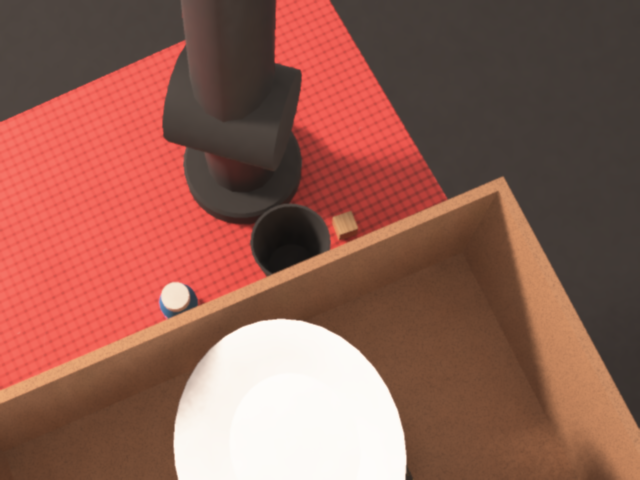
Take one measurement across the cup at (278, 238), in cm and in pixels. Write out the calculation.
True size ~ 8.5 cm
Edge pixels: (251, 250), (322, 220)
Size in the image = sqrt((322 - 251)**2 + (250 - 220)**2) = 77 px
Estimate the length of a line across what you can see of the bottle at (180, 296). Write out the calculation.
True size ~ 4.0 cm
Edge pixels: (159, 305), (193, 291)
Size in the image = sqrt((193 - 159)**2 + (305 - 291)**2) = 37 px
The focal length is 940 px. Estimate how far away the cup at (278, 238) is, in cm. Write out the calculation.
Distance = focal length * true size / size in the image = 940 * 8.5 / 77 = 103.8 cm
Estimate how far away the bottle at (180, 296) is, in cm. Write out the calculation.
Distance = focal length * true size / size in the image = 940 * 4.0 / 37 = 101.6 cm
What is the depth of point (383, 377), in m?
1.085
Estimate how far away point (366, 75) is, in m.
1.202
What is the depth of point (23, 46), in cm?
218.4
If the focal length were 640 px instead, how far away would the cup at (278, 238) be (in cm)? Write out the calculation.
Distance = focal length * true size / size in the image = 640 * 8.5 / 77 = 70.6 cm
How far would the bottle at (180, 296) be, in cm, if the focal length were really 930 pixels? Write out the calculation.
Distance = focal length * true size / size in the image = 930 * 4.0 / 37 = 100.5 cm
